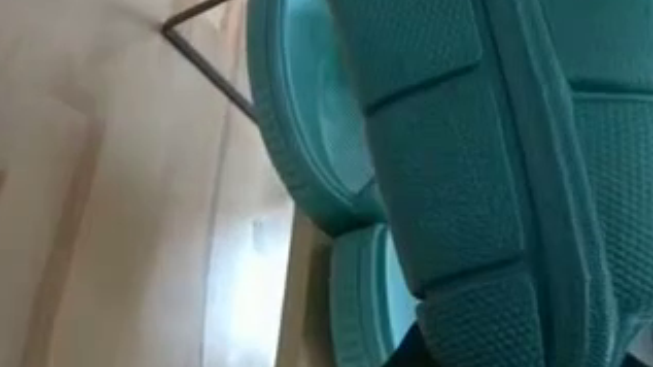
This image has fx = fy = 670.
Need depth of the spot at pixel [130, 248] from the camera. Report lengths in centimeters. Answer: 41.6 cm
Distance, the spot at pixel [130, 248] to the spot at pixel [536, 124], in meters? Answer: 0.366 m
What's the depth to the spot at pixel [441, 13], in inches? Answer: 3.4 in
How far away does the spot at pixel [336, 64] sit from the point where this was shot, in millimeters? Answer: 317 mm
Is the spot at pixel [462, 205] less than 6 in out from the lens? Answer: yes
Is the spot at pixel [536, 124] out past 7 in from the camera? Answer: no
